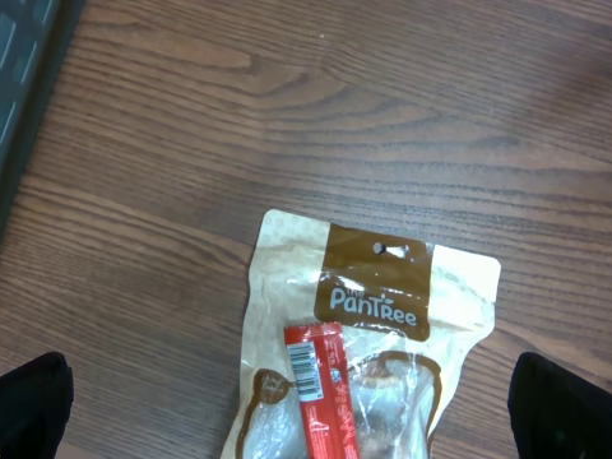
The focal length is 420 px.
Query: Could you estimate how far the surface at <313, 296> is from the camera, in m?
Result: about 0.25 m
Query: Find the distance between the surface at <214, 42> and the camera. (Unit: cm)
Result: about 28 cm
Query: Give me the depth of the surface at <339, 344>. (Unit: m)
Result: about 0.24 m
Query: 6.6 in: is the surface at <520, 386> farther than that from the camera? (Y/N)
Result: N
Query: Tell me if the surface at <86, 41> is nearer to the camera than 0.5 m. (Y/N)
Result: Y
